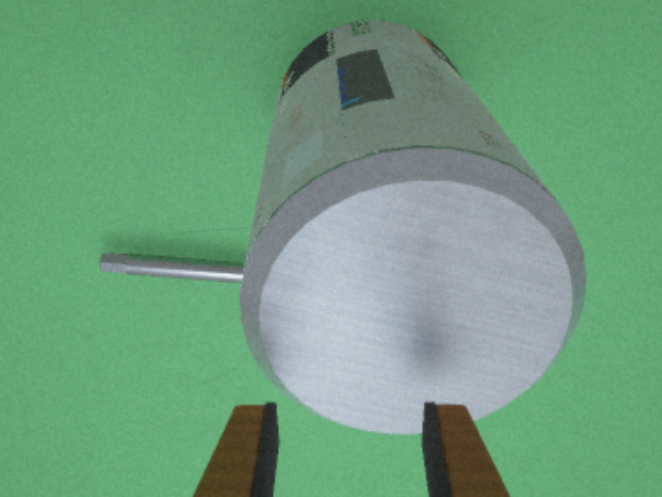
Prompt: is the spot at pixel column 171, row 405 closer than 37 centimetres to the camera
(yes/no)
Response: Yes.

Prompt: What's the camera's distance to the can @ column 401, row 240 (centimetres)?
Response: About 10.5 centimetres.

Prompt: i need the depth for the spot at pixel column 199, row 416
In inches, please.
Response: About 11.5 inches.

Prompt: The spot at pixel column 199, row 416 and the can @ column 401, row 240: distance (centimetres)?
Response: About 21.7 centimetres.

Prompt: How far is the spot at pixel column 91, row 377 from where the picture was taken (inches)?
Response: About 11.0 inches.

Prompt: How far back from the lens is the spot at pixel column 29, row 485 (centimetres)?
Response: About 31.5 centimetres.

